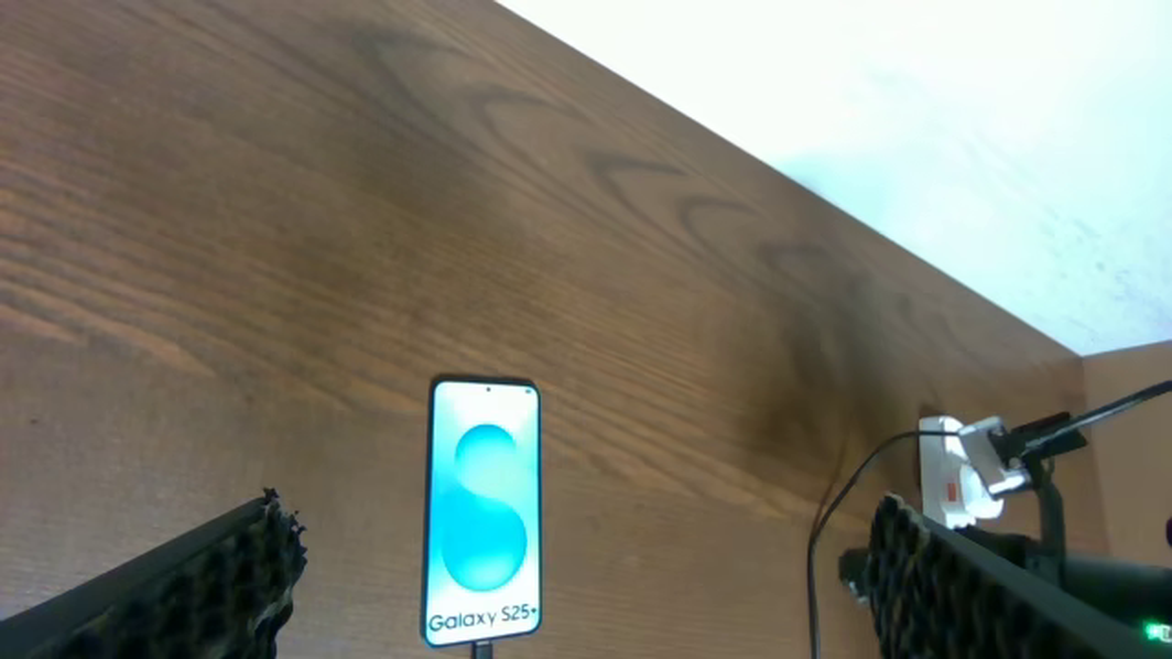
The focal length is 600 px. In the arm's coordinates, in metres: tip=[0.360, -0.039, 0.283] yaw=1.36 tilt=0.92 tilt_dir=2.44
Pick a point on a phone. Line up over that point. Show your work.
Phone: pixel (482, 533)
Spot straight below the gripper: (314, 531)
Gap right in the picture ≈ 0.096 m
Gap up in the picture ≈ 0.000 m
Picture right, in the arm's axes = (cos(yaw), sin(yaw)) = (cos(1.36), sin(1.36)) = (0.209, 0.978)
Picture up, in the arm's axes = (-sin(yaw), cos(yaw)) = (-0.978, 0.209)
Move = gap right × picture right + gap up × picture up = 0.096 × (0.209, 0.978) + 0.000 × (-0.978, 0.209) = (0.020, 0.094) m
Target = tip + move = (0.360, -0.039) + (0.020, 0.094) = (0.380, 0.055) m
Distance to move = √(0.020² + 0.094²) = 0.096 m
Lined up before moving (within 0.02 m)? 0.096 ≥ 0.02, so no
